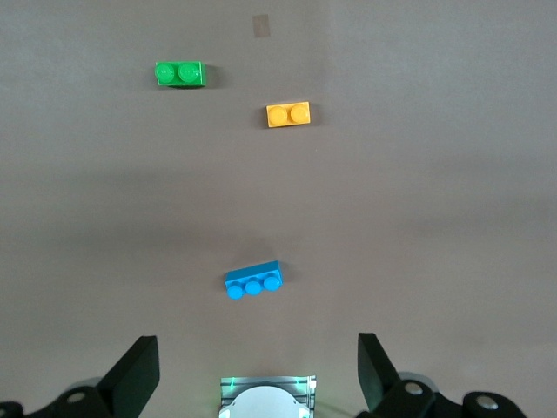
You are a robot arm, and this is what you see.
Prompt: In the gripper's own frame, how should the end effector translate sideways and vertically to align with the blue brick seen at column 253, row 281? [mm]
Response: 37 mm left; 89 mm down

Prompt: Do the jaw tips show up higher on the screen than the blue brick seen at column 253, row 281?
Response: no

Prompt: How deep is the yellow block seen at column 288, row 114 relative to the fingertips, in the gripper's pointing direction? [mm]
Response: ~353 mm

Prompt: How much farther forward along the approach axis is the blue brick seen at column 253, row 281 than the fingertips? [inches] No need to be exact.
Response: ~16 in

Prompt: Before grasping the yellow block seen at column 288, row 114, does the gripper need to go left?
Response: no

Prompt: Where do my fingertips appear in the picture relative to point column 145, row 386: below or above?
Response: above

